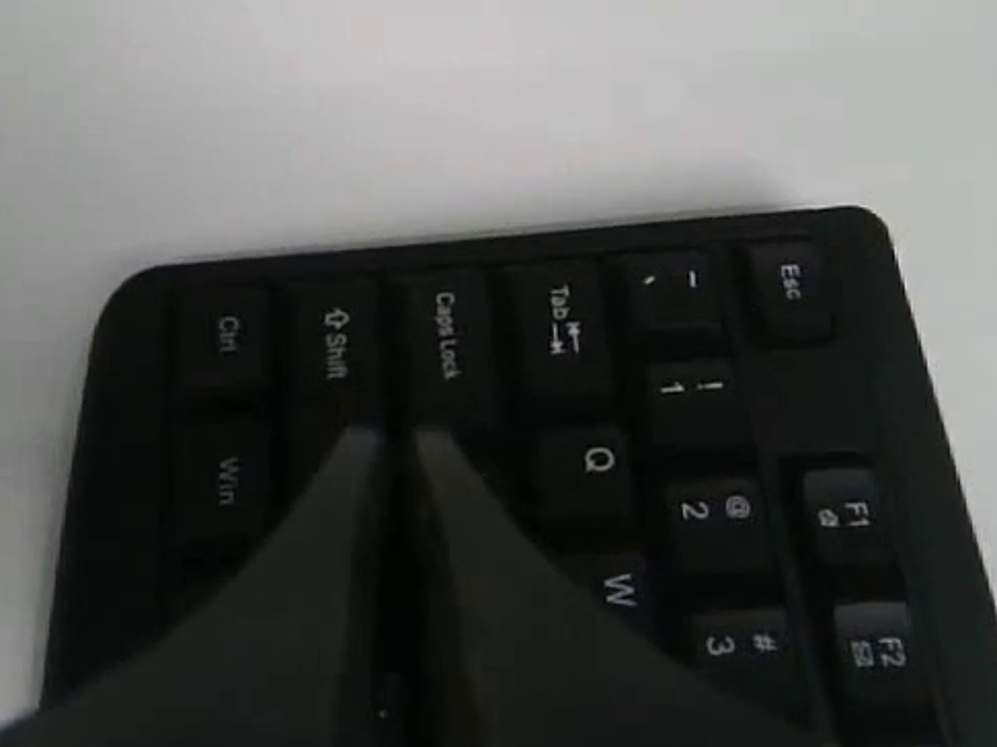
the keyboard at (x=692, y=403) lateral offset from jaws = Right by 1.9 inches.
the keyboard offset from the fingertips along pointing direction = 1.7 inches.
